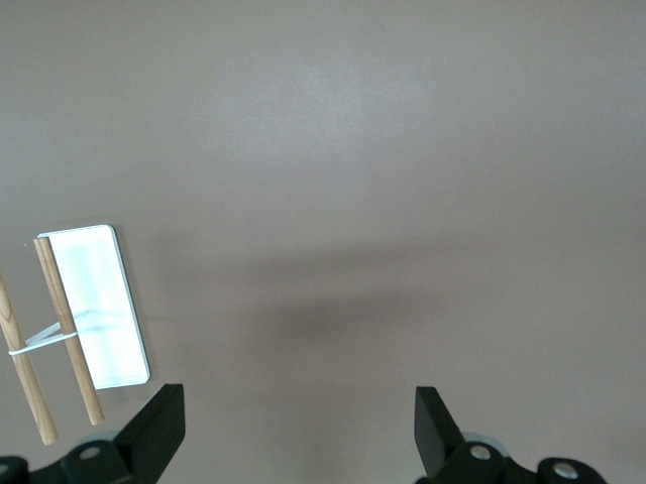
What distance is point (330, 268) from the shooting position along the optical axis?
1.805 feet

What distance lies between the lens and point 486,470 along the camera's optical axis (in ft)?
0.319

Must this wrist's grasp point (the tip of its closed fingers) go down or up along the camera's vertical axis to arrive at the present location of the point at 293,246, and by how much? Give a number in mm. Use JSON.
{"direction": "up", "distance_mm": 62}

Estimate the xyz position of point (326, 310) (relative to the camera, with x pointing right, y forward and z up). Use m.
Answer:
(0.001, 0.564, -0.092)

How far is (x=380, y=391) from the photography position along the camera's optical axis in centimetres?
59.2

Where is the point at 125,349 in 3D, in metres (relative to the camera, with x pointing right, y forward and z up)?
(-0.298, 0.578, -0.154)

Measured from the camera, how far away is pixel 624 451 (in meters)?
0.608

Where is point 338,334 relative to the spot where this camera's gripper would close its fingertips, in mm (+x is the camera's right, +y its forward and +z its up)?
(29, 407, -66)

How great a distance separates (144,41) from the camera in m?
0.488

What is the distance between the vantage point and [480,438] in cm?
60.4

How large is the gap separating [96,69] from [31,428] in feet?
1.827

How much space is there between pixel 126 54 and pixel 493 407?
714 millimetres

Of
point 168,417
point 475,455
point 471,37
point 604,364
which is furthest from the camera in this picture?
point 604,364

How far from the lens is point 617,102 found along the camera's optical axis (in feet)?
1.624

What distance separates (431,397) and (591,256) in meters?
0.525

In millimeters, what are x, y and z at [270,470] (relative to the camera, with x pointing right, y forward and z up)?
(-91, 627, -362)

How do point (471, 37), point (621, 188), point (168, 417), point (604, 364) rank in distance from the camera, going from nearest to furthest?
point (168, 417) < point (471, 37) < point (621, 188) < point (604, 364)

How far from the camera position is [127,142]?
51.6 cm

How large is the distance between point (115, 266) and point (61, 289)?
9.2cm

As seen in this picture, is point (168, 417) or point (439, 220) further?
point (439, 220)

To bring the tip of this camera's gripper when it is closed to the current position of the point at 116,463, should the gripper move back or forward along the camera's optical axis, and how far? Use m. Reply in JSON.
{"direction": "back", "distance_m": 0.065}

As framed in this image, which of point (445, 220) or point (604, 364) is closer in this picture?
point (445, 220)

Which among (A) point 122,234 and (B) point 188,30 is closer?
(B) point 188,30

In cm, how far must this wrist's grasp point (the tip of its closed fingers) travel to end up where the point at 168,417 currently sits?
5.3

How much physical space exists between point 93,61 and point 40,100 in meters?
0.089

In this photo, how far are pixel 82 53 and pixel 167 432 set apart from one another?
1.764 ft

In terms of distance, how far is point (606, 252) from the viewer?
1.768ft
